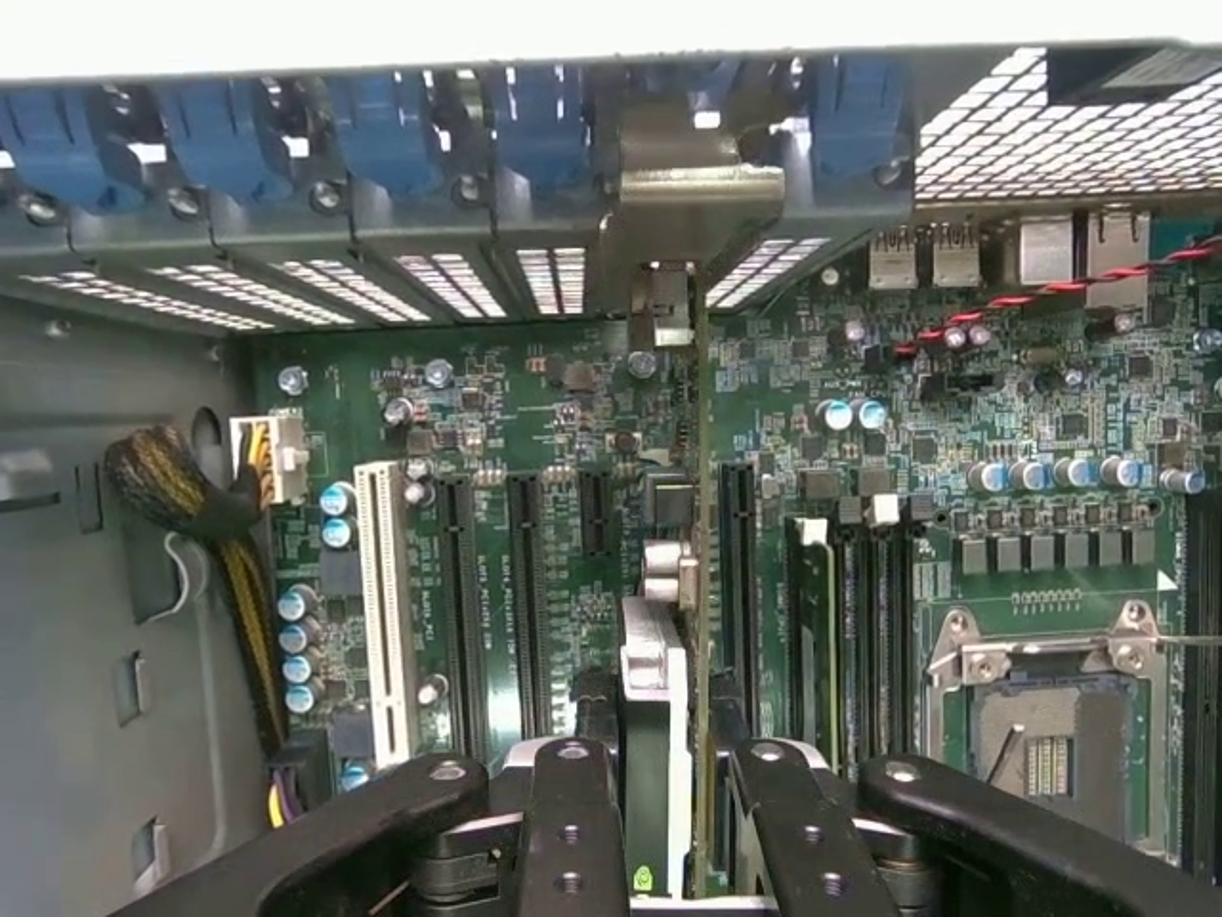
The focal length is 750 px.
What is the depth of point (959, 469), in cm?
22.4
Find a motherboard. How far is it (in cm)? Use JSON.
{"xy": [948, 514], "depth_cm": 22.5}
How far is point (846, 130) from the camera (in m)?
0.100
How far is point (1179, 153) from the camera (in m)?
0.153
